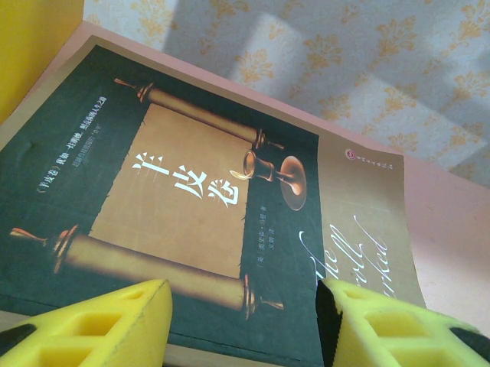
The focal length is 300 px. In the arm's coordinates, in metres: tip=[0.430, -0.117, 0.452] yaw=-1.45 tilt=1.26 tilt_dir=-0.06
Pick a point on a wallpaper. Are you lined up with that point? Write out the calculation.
Wallpaper: at (344, 61)
Spot straight below the gripper: (203, 326)
Offset right in the picture ≈ 0.164 m
Offset up in the picture ≈ 0.366 m
Picture right, in the arm's axes = (cos(yaw), sin(yaw)) = (cos(-1.45), sin(-1.45)) = (0.121, -0.993)
Picture up, in the arm's axes = (-sin(yaw), cos(yaw)) = (0.993, 0.121)
Move = offset right * picture right + offset up * picture up = 0.164 * (0.121, -0.993) + 0.366 * (0.993, 0.121) = (0.383, -0.119) m
Goal = tip + move = (0.430, -0.117) + (0.383, -0.119) = (0.813, -0.236) m
Distance to move = sqrt(0.383^2 + (-0.119)^2) = 0.401 m
Lined up (within 0.02 m)? 0.401 >= 0.02, so no
